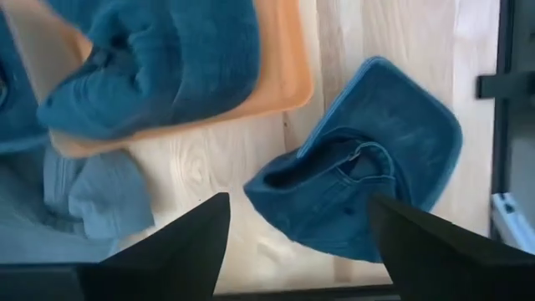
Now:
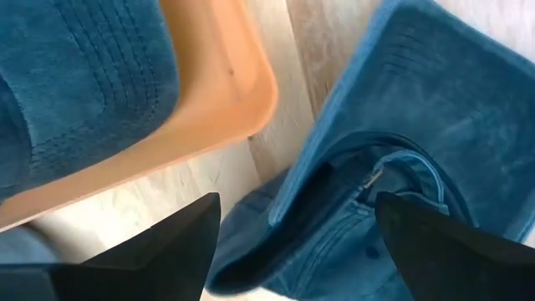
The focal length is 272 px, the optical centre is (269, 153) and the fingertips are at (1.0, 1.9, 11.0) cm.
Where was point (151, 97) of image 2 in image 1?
[239, 88]
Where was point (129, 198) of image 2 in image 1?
[199, 151]
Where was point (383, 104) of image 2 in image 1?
[364, 115]
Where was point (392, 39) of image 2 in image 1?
[372, 79]
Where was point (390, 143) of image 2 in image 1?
[366, 139]
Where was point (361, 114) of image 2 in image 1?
[350, 118]
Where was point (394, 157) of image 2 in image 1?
[367, 145]
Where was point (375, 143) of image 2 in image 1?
[357, 137]
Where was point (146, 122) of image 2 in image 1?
[229, 101]
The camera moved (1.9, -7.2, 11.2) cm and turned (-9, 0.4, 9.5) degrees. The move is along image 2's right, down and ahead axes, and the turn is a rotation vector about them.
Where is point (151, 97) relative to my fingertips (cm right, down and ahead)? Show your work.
Match in image 1: (239, 88)
Lens distortion: small
Without the rotation = (239, 88) rotated by (9, -0.4, -9.5) degrees = (221, 47)
Disparity in x = 221 - 151 = 70 px
Pixels from centre = 221 - 269 = -48 px
Depth = (focal length · move right - pixels from centre · move ahead) / disparity = (272 · 1.9 - (-48) · 11.2) / 70 = (516.8 - (-537.6)) / 70 = 1054.4 / 70 = 15.1 cm
Right of the camera = (x - centre x) · depth / focal length = (151 - 269) · 15.1 / 272 = -6.6 cm
Down from the camera = (y - centre y) · depth / focal length = (97 - 153) · 15.1 / 272 = -3.1 cm
From the fingertips = (right, down, depth) - fingertips = (-6.6, -3.1, 15.1) - (1.0, 1.9, 11.0) = (-7.6, -5.0, 4.1) cm
Would the fingertips close on that exact spot? no
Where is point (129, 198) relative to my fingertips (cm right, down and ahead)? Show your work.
Match in image 1: (199, 151)
Lens distortion: small
Without the rotation = (199, 151) rotated by (9, -0.4, -9.5) degrees = (193, 120)
Disparity in y = 120 - 198 = -78 px
Pixels from centre = 120 - 153 = -33 px
Depth = (focal length · move down - pixels from centre · move ahead) / disparity = (272 · (-7.2) - (-33) · 11.2) / (-78) = (-1958.4 - (-369.6)) / (-78) = -1588.8 / (-78) = 20.4 cm
Right of the camera = (x - centre x) · depth / focal length = (129 - 269) · 20.4 / 272 = -10.5 cm
Down from the camera = (y - centre y) · depth / focal length = (198 - 153) · 20.4 / 272 = 3.4 cm
From the fingertips = (right, down, depth) - fingertips = (-10.5, 3.4, 20.4) - (1.0, 1.9, 11.0) = (-11.5, 1.5, 9.4) cm
Would the fingertips close on that exact spot? no
